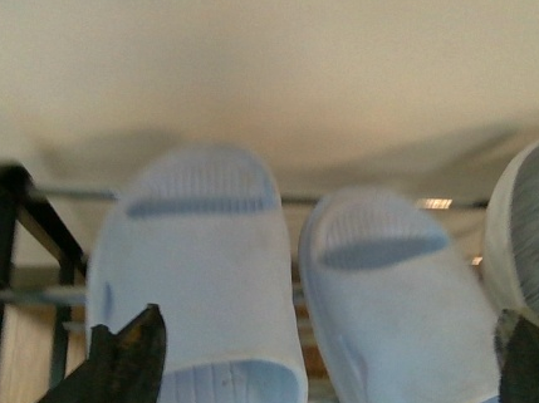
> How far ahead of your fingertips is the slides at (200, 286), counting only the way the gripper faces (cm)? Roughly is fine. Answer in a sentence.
For the fingertips to be even with the slides at (200, 286), the arm must advance 9 cm.
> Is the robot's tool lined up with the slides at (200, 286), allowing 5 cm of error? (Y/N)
N.
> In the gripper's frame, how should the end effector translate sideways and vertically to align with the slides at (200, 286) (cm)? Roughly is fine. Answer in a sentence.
To line the gripper up with the slides at (200, 286) in its own frame, it should move 4 cm left and 6 cm down.
